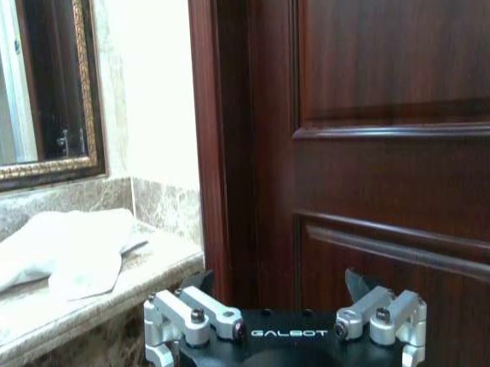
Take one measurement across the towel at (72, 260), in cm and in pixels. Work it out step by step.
Physical size ≈ 18.9 cm
Edges: (70, 211), (74, 300)
Apparent size = sqrt((74 - 70)^2 + (300 - 211)^2) = 89 px
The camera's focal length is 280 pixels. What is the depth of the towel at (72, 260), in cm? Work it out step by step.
Distance = focal length * physical size / apparent size = 280 * 18.9 / 89 = 59.5 cm
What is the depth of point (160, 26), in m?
0.777
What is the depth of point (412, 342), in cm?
15.0
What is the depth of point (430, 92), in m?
0.457
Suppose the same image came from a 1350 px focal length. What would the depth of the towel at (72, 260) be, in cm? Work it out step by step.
Distance = focal length * physical size / apparent size = 1350 * 18.9 / 89 = 286.7 cm
